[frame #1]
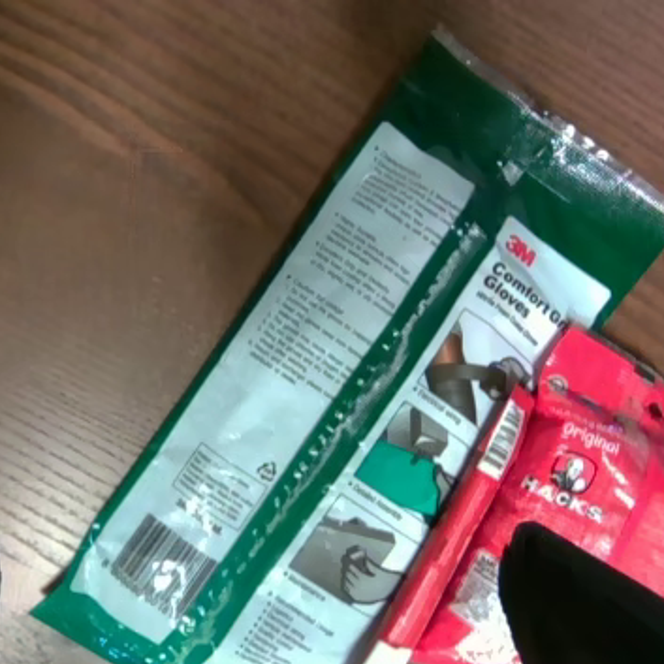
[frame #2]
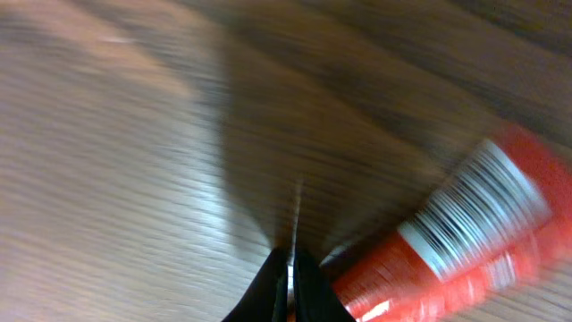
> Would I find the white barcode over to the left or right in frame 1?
Left
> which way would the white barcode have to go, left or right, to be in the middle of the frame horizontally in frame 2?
Left
